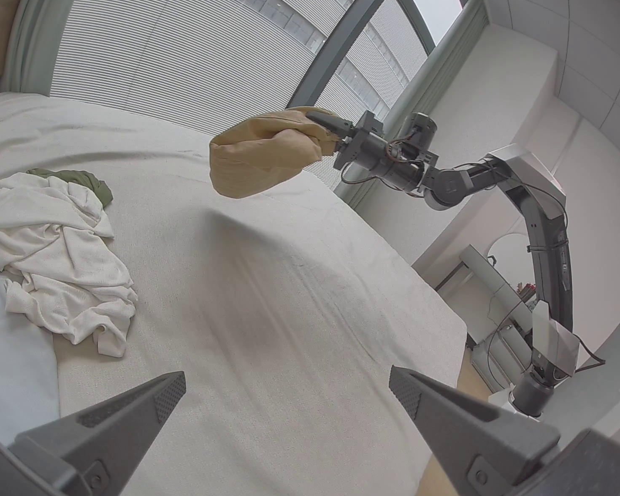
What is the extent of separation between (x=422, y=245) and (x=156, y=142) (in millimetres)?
1979

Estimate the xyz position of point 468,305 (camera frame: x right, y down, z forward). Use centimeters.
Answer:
(178.3, 60.1, 211.7)

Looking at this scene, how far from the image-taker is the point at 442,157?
170.3cm

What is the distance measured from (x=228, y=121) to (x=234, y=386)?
1.379m

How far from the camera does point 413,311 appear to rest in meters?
0.651

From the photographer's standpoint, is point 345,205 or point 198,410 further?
point 345,205

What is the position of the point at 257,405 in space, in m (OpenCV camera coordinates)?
(-0.054, 0.173, 0.199)

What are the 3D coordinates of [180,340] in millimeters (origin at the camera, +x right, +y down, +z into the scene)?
(-144, 104, 203)

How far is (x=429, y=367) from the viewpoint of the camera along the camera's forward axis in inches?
18.16

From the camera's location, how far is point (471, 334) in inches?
80.61

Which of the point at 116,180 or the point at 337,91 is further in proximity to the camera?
the point at 337,91

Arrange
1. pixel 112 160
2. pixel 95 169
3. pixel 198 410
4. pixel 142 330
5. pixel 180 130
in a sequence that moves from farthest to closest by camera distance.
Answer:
pixel 180 130, pixel 112 160, pixel 95 169, pixel 142 330, pixel 198 410

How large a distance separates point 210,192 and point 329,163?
139.1cm

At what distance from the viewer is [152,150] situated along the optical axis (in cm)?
48.9

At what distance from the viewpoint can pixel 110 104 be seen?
666 millimetres

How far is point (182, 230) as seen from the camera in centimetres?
34.0

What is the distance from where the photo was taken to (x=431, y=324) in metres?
0.664

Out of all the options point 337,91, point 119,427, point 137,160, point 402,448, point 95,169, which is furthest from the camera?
point 337,91

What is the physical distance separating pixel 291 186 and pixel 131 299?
2.734 feet

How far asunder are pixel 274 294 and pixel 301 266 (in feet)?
0.422

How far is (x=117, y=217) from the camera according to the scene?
0.870 ft

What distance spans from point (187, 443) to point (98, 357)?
118 mm

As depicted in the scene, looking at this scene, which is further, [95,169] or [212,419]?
[95,169]
